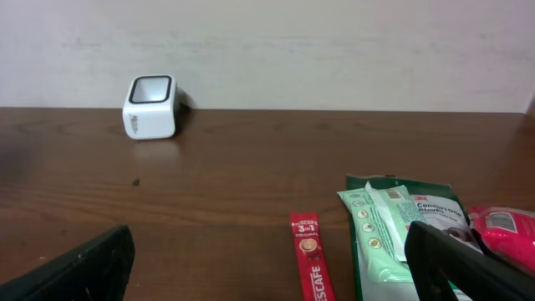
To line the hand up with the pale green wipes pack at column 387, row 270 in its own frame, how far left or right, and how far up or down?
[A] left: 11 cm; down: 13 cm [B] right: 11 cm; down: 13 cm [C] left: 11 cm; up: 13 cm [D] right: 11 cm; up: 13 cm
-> [B] right: 11 cm; down: 13 cm
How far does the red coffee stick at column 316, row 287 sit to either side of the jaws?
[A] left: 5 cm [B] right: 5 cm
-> [B] right: 5 cm
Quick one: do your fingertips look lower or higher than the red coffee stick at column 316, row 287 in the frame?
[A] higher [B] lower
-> [A] higher
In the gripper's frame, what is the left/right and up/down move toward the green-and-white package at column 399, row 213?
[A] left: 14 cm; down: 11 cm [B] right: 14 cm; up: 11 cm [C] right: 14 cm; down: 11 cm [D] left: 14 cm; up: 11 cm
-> [C] right: 14 cm; down: 11 cm
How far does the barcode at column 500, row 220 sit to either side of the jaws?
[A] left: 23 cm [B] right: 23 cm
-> [B] right: 23 cm
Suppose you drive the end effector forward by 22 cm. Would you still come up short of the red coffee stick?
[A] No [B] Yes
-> [A] No
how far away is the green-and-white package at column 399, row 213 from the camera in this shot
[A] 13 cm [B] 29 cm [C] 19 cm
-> [B] 29 cm
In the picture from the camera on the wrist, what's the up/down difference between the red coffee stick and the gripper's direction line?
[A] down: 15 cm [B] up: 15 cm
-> [A] down: 15 cm
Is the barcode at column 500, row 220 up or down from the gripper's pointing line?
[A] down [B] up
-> [A] down
